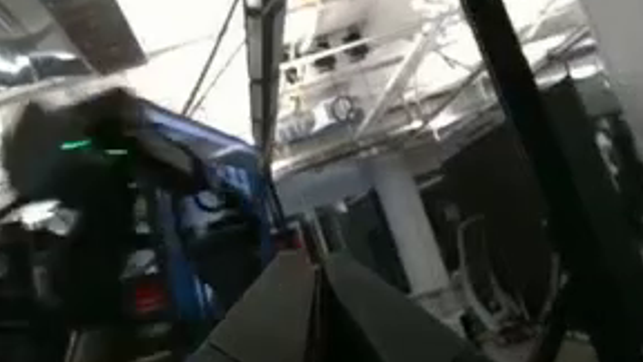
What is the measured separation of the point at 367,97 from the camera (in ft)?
14.206

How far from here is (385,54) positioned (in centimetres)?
435.9

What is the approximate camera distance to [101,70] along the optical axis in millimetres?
3325

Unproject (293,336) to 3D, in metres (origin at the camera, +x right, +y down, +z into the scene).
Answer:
(-0.003, 0.016, 0.077)

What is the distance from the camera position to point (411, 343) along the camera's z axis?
0.077 m

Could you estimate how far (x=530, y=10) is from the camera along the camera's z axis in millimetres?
4043

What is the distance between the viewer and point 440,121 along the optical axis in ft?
14.366

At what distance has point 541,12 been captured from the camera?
13.263 feet

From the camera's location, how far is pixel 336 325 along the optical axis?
89 millimetres

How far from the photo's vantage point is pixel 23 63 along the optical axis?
305.1 cm

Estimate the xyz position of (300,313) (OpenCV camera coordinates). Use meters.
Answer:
(-0.003, 0.015, 0.083)

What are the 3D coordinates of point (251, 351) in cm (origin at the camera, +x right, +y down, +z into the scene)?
(-0.7, 1.7, 7.3)
